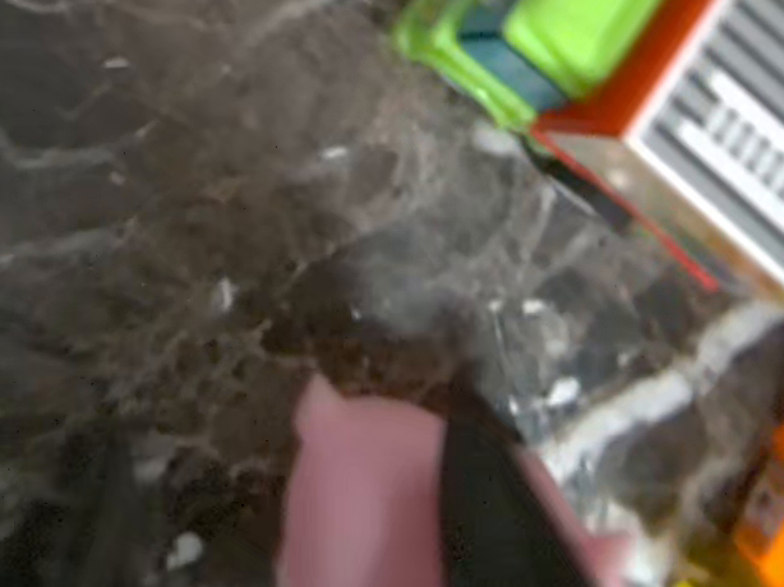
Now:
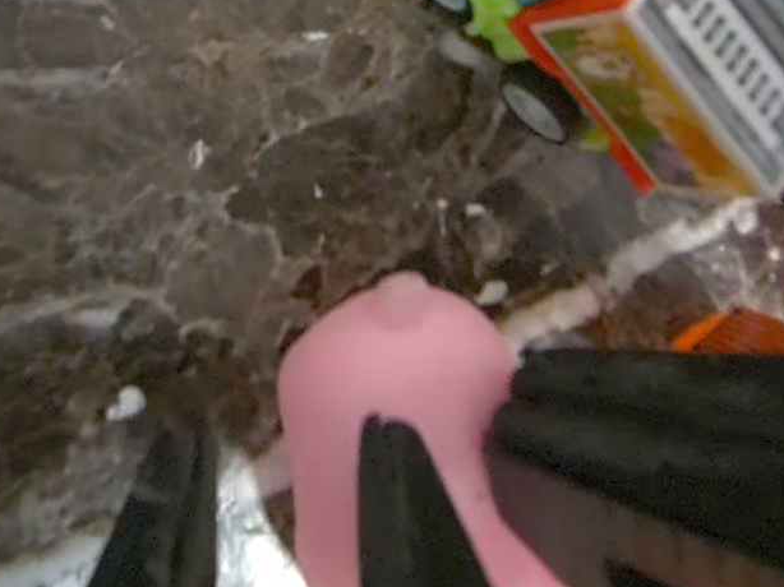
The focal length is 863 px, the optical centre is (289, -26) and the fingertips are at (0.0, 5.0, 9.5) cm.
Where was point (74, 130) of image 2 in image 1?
[99, 290]
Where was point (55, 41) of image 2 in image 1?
[68, 205]
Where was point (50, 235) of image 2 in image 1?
[88, 395]
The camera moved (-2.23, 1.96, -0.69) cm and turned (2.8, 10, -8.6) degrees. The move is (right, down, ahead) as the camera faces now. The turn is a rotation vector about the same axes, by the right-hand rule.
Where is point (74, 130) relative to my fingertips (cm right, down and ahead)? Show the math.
Match in image 1: (99, 290)
Lens distortion: small
With the camera's turn undone = (99, 290) rotated by (-2.8, -10, 8.6) degrees = (-126, 313)
Disparity in x = -126 - 74 = -200 px
Pixels from centre = -126 - 289 = -415 px
Depth = (focal length * move right - pixels from centre * move ahead) / disparity = (863 * (-2.23) - (-415) * (-0.69)) / (-200) = (-1924.49 - 286.35) / (-200) = -2210.84 / (-200) = 11.1 cm
Right of the camera = (x - centre x) * depth / focal length = (74 - 289) * 11.1 / 863 = -2.8 cm
Down from the camera = (y - centre y) * depth / focal length = (130 - (-26)) * 11.1 / 863 = 2.0 cm
From the fingertips = (right, down, depth) - fingertips = (-2.8, 2.0, 11.1) - (0.0, 5.0, 9.5) = (-2.8, -3.0, 1.6) cm
Between the fingers? no
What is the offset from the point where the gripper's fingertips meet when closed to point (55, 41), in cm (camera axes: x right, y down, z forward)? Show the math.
Match in image 1: (68, 205)
Lens distortion: small
With the camera's turn undone = (68, 205) rotated by (-2.8, -10, 8.6) degrees = (-145, 217)
Disparity in x = -145 - 55 = -200 px
Pixels from centre = -145 - 289 = -434 px
Depth = (focal length * move right - pixels from centre * move ahead) / disparity = (863 * (-2.23) - (-434) * (-0.69)) / (-200) = (-1924.49 - 299.46) / (-200) = -2223.95 / (-200) = 11.1 cm
Right of the camera = (x - centre x) * depth / focal length = (55 - 289) * 11.1 / 863 = -3.0 cm
Down from the camera = (y - centre y) * depth / focal length = (41 - (-26)) * 11.1 / 863 = 0.9 cm
From the fingertips = (right, down, depth) - fingertips = (-3.0, 0.9, 11.1) - (0.0, 5.0, 9.5) = (-3.0, -4.1, 1.6) cm
Between the fingers? no
